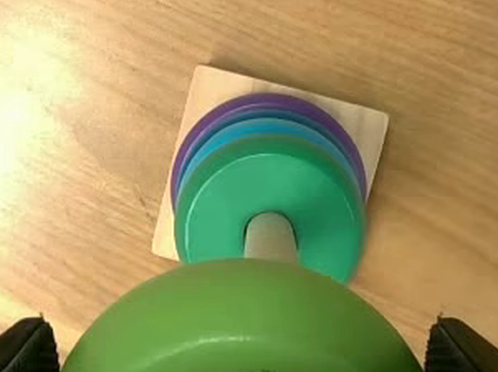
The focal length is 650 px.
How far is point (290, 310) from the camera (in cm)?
7.8
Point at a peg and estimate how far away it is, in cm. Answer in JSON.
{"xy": [268, 238], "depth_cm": 17.3}
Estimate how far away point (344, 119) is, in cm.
26.8
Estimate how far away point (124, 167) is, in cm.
29.2
